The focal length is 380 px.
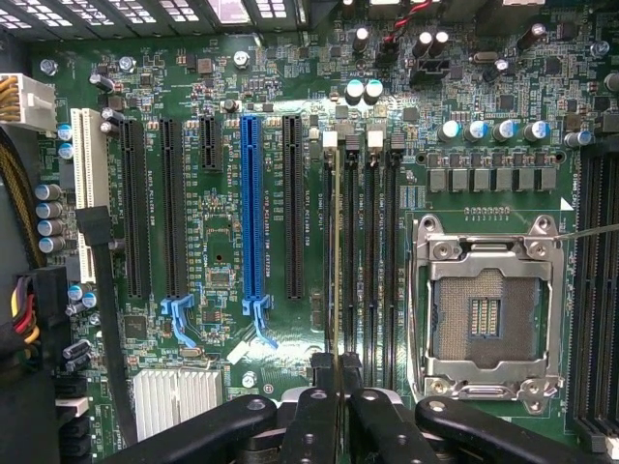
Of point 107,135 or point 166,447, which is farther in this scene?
point 107,135

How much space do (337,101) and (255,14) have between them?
5.3 cm

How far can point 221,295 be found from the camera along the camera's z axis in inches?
7.86

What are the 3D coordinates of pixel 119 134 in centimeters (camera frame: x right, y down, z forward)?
(-9.4, -5.1, 18.8)

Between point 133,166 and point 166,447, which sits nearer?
point 166,447

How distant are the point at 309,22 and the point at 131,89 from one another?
96 millimetres

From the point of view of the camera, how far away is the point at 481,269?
0.185m

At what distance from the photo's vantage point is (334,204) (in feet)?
0.621

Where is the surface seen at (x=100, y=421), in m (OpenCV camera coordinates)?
(-0.116, 0.104, 0.210)

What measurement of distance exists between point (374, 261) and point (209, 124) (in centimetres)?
10.6

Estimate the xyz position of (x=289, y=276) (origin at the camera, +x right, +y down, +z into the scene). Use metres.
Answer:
(-0.009, 0.020, 0.191)

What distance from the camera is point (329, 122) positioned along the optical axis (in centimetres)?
18.8

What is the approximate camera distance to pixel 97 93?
194 millimetres

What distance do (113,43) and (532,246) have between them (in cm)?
23.2

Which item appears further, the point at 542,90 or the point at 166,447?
the point at 542,90

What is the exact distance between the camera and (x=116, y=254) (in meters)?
0.200

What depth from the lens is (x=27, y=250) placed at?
199 mm

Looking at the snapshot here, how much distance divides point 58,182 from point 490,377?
9.65 inches

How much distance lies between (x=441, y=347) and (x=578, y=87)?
5.61 inches

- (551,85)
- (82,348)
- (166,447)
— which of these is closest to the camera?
(166,447)

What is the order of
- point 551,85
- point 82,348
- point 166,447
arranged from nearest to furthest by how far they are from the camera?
point 166,447
point 551,85
point 82,348

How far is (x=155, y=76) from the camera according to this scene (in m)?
0.192

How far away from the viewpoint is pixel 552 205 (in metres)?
0.185
